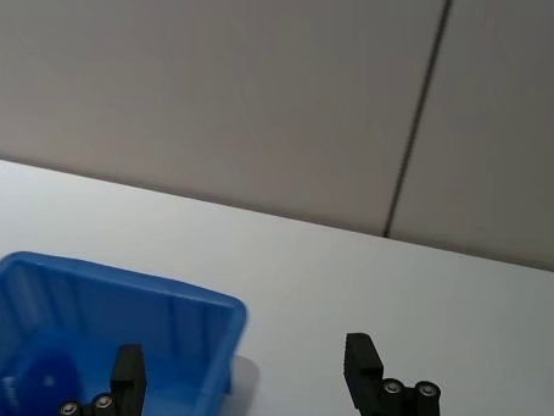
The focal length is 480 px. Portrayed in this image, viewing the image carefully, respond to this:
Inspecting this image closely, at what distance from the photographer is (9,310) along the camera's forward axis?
31.8cm

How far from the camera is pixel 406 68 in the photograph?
1.322 ft

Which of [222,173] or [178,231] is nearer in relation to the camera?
[178,231]

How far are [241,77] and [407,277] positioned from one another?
235 mm

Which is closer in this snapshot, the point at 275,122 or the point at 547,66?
the point at 547,66

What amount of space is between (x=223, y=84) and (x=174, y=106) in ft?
0.192

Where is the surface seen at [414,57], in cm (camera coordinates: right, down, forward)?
(10.8, -11.8, 39.7)

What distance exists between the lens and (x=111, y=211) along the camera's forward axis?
488mm

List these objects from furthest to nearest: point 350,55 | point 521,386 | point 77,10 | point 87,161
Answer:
point 87,161
point 77,10
point 350,55
point 521,386

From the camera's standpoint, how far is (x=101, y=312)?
33.1 cm

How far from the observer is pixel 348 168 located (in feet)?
1.527

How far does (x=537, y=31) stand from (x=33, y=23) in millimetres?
439

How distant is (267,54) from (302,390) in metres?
0.278

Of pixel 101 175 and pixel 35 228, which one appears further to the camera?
pixel 101 175

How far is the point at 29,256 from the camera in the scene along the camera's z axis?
12.68 inches

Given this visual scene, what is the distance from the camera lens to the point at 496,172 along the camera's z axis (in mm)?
433

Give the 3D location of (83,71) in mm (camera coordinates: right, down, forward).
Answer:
(-197, -139, 476)

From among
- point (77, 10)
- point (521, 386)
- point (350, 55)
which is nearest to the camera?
point (521, 386)

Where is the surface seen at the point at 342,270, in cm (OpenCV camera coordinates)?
(5.9, 5.7, 44.5)

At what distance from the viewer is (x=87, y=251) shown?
438mm

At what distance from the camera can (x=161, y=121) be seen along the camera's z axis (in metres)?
0.486

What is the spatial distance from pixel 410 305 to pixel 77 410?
1.072 feet

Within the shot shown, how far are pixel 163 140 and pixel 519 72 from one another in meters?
0.323
